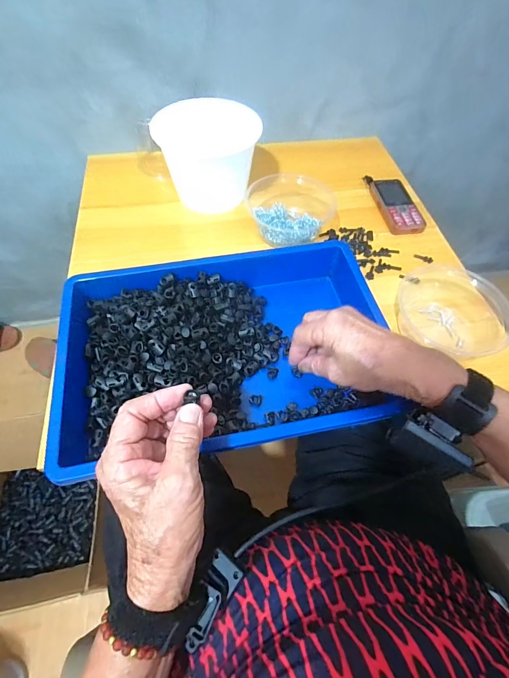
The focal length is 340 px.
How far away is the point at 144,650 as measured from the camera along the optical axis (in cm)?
22.0

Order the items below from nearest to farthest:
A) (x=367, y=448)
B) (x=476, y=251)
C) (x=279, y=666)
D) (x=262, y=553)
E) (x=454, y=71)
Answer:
(x=279, y=666) → (x=262, y=553) → (x=367, y=448) → (x=454, y=71) → (x=476, y=251)

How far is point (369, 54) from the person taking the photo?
622mm

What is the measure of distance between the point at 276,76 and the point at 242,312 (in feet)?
1.53

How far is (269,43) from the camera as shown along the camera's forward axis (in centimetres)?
57.2

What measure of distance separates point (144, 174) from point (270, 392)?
0.51 meters

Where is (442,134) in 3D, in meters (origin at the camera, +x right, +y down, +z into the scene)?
(0.416, -0.454, 0.762)

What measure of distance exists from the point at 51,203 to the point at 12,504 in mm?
658

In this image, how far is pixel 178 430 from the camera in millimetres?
258

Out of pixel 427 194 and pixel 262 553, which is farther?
pixel 427 194

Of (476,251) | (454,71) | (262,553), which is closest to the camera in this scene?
(262,553)

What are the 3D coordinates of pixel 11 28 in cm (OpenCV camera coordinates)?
(-36.1, -46.2, 51.2)

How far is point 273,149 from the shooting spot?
682 millimetres

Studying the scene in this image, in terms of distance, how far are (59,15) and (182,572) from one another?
2.436ft

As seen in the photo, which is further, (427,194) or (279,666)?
(427,194)

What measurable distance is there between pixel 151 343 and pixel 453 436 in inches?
12.29

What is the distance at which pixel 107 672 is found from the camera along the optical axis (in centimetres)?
21.3

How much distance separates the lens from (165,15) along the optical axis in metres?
0.53

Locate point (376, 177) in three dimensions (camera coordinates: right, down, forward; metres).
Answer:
(0.231, -0.305, 0.650)

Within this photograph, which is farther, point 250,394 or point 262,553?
point 250,394

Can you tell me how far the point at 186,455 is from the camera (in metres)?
0.25

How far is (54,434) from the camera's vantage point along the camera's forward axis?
32.7 centimetres

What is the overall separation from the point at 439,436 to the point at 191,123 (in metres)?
0.53
